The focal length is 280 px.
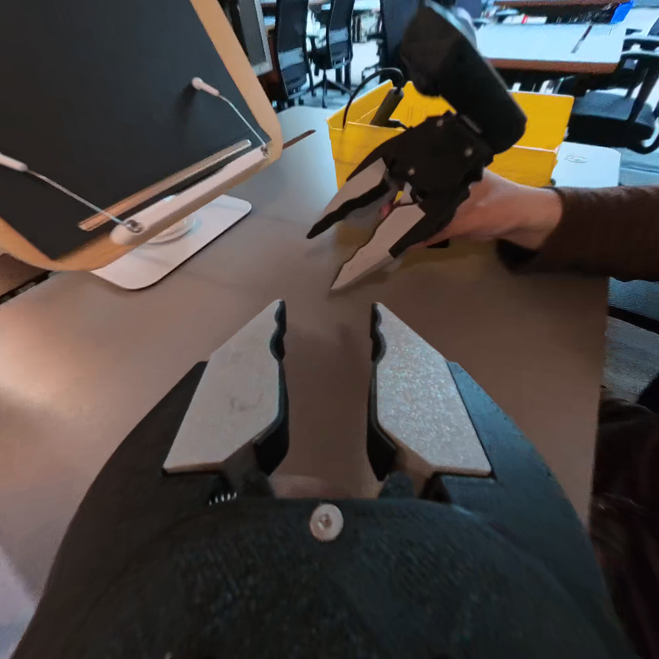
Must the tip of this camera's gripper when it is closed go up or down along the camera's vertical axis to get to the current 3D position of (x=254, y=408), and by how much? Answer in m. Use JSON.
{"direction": "down", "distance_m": 0.037}

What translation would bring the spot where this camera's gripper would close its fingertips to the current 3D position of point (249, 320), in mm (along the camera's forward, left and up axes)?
(145, 86, -5)

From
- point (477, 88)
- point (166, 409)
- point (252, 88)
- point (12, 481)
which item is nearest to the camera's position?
point (166, 409)

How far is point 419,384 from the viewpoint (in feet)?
0.28

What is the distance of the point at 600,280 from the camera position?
0.31 meters

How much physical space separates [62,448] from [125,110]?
0.985ft

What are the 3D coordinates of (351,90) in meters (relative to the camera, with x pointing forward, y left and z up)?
(3.645, -0.287, 3.152)

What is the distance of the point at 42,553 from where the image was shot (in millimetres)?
180

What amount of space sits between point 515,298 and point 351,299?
17.6cm

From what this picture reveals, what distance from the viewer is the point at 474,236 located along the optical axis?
11.16 inches

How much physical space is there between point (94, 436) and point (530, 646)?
29.3cm

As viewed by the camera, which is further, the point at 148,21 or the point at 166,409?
the point at 148,21

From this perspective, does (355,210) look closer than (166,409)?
No

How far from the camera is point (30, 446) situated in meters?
0.22

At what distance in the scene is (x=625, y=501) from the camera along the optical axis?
242 millimetres

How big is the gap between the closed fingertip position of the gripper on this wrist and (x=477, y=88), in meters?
0.15

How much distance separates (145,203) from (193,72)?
16.5 centimetres

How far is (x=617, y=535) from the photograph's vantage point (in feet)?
0.76

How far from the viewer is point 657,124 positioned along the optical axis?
1.46 meters

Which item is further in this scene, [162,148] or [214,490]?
[162,148]

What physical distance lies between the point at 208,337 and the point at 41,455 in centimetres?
15.2

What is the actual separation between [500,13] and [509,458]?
3.67m

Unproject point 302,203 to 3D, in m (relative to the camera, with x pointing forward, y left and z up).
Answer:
(0.445, 0.043, 0.203)

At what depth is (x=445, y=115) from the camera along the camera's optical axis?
22.2 cm

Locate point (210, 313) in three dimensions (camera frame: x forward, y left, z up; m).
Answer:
(0.304, 0.131, 0.017)

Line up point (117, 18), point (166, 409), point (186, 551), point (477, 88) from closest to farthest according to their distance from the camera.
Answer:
point (186, 551) < point (166, 409) < point (477, 88) < point (117, 18)

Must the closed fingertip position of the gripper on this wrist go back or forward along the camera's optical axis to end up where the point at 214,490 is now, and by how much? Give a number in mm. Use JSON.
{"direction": "back", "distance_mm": 93}
